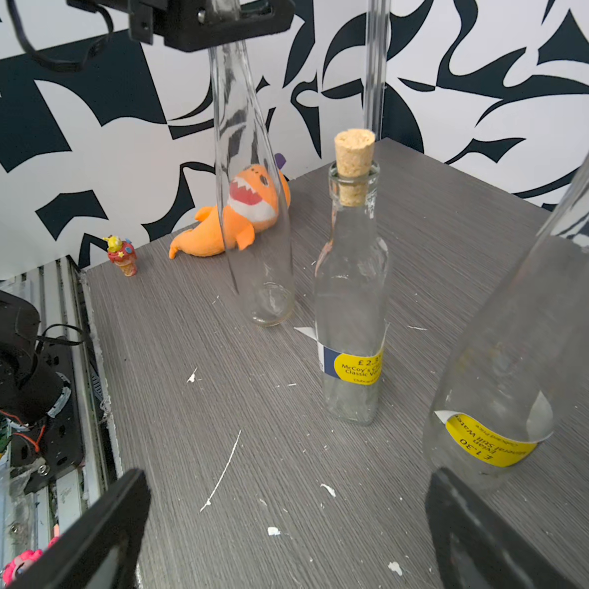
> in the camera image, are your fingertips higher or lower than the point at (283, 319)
Lower.
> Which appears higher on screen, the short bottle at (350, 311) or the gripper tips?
The short bottle at (350, 311).
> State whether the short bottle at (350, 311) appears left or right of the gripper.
Right.
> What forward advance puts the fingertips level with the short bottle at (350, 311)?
14.8 centimetres.
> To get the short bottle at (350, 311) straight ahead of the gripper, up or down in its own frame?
Down.
